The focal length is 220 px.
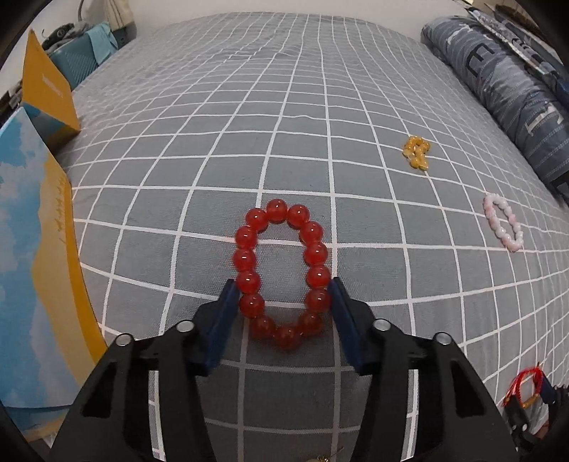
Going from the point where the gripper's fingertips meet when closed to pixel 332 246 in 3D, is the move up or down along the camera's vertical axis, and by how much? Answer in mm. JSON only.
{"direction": "up", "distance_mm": 27}

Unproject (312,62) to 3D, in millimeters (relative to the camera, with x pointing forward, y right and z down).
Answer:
(329, 58, -335)

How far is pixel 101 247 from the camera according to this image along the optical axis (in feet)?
0.397

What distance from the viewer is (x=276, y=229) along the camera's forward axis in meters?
0.133

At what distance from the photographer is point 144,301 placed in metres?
0.107

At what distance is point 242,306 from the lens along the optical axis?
105 mm

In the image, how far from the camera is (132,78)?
1.090ft

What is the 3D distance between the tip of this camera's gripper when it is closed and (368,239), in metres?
0.063

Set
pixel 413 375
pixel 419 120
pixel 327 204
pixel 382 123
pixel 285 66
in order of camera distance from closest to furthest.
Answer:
pixel 413 375 < pixel 327 204 < pixel 382 123 < pixel 419 120 < pixel 285 66

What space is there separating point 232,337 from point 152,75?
20.62 inches

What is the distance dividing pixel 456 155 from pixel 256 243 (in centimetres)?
26.3

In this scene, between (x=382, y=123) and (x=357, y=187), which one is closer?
(x=357, y=187)

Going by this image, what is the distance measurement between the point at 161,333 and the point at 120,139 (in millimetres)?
223

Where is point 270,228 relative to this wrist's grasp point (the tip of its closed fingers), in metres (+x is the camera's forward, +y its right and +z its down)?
(0.002, -0.007, -0.038)

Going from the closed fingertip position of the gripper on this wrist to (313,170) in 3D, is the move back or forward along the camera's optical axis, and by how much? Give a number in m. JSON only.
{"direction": "forward", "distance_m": 0.029}

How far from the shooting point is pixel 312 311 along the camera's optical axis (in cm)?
10.7

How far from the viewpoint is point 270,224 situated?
134 mm

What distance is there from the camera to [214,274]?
11.8 centimetres

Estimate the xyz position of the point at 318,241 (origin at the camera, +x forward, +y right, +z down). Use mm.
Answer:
(126, 21, 5)

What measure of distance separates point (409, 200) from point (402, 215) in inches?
0.78

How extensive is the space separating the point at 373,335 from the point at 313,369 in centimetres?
4.4

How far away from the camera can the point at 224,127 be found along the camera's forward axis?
189mm

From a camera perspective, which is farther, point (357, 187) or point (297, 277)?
point (357, 187)

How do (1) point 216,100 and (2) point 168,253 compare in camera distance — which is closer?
(2) point 168,253

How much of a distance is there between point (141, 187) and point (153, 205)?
0.027 metres

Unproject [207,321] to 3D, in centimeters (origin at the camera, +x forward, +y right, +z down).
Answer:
(7.9, -3.0, 3.5)

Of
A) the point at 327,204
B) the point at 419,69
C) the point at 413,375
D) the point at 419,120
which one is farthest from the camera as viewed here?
the point at 419,69
